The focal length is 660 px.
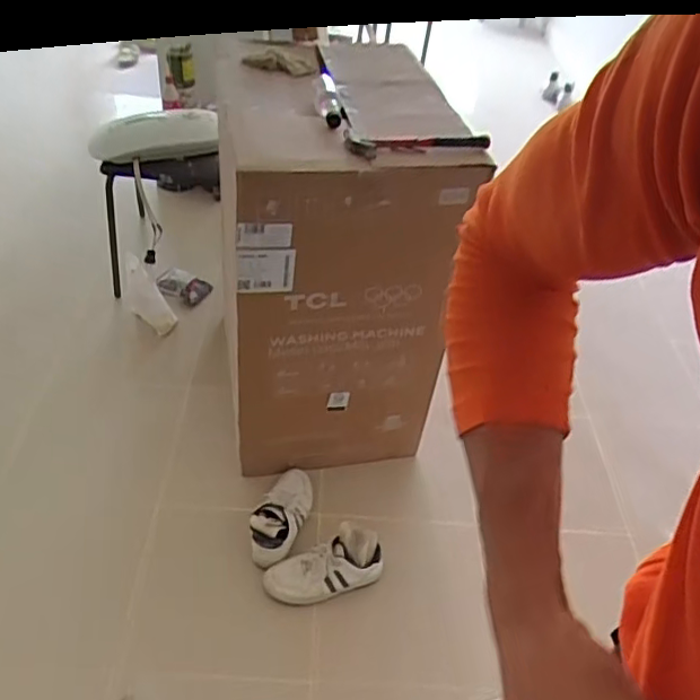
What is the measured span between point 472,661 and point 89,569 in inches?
39.83

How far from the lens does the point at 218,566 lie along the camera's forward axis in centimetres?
164.4

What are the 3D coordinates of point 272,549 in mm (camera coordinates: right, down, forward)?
(-185, 476, 1576)

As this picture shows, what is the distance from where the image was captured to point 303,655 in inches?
57.79

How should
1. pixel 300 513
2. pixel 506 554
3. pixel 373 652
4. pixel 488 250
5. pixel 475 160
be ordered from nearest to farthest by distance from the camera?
pixel 506 554 → pixel 488 250 → pixel 475 160 → pixel 373 652 → pixel 300 513

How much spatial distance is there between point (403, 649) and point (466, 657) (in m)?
0.149

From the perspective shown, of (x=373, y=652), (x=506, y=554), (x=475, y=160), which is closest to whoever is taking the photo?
(x=506, y=554)

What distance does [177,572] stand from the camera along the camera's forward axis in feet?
5.376

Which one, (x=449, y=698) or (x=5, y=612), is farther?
(x=5, y=612)

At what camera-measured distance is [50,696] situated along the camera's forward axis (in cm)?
156.7

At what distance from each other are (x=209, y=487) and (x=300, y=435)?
33.4cm

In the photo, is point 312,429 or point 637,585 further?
point 312,429

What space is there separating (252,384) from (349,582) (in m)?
0.528

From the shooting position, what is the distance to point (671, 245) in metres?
0.307

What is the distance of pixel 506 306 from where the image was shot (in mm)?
424

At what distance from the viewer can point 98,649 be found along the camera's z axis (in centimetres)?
163.6

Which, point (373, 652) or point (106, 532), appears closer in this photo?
point (373, 652)

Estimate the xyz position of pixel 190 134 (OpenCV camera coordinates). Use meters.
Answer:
(-0.494, -0.666, 2.042)

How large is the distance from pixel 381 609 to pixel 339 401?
1.690 feet

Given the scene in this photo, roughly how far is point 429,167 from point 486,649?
110.7cm

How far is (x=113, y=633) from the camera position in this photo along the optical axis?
5.448 feet

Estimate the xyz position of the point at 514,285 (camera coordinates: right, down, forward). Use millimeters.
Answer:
(105, -41, 420)

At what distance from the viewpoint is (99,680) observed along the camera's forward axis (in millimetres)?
1608
